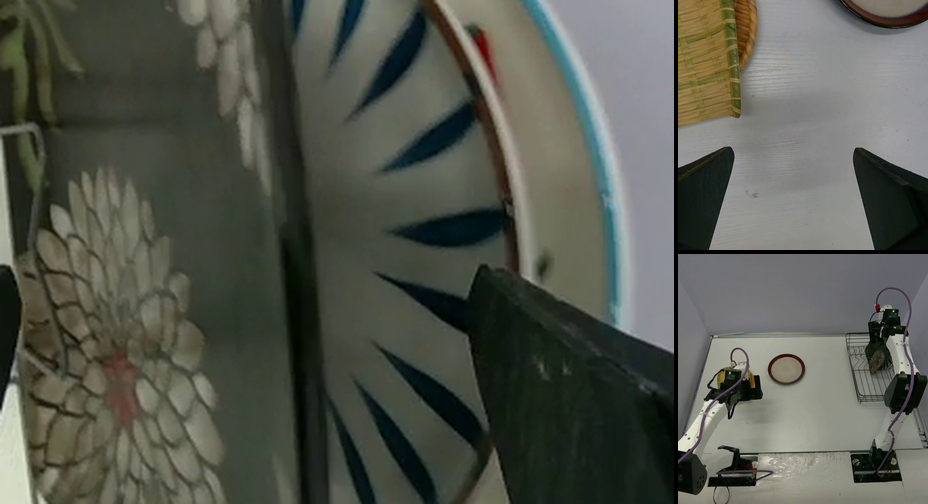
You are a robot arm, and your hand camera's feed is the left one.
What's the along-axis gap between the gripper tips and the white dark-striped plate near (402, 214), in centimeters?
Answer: Around 4.5 cm to go.
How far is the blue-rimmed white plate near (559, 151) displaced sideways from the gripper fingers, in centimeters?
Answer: For the blue-rimmed white plate near (559, 151): 6.9 cm right.
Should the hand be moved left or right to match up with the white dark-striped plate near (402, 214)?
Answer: Looks like right.
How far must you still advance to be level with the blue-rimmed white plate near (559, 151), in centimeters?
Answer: Approx. 3.7 cm.
